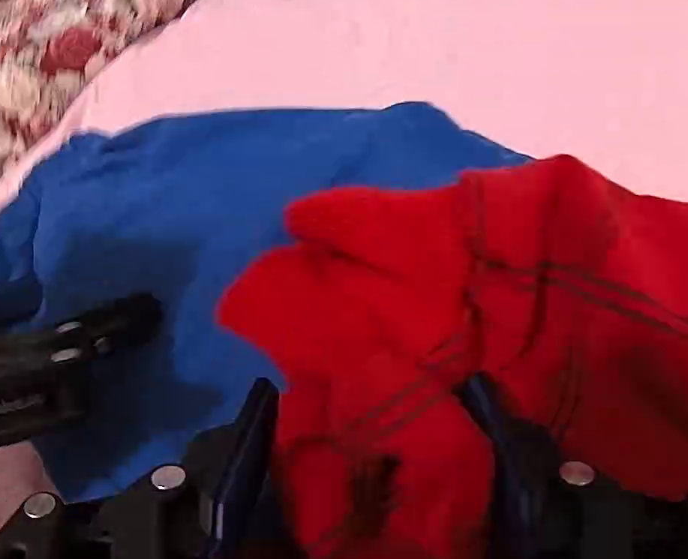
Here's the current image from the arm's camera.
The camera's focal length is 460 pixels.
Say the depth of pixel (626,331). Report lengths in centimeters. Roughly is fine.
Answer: Approx. 10 centimeters.
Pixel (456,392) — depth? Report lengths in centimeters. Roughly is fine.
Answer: Approx. 11 centimeters.
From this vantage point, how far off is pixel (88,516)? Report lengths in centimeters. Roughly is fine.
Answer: Approx. 7 centimeters.
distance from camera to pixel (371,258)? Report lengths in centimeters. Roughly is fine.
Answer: Approx. 13 centimeters.
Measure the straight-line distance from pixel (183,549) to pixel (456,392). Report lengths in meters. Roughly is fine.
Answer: Approx. 0.07 meters.
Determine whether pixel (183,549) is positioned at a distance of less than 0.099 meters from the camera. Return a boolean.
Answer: True
